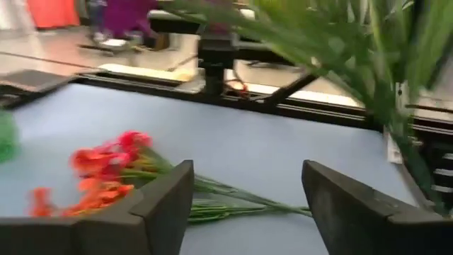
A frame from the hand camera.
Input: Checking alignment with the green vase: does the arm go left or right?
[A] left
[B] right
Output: A
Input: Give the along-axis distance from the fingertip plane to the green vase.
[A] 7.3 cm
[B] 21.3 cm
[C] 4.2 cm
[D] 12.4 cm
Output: B
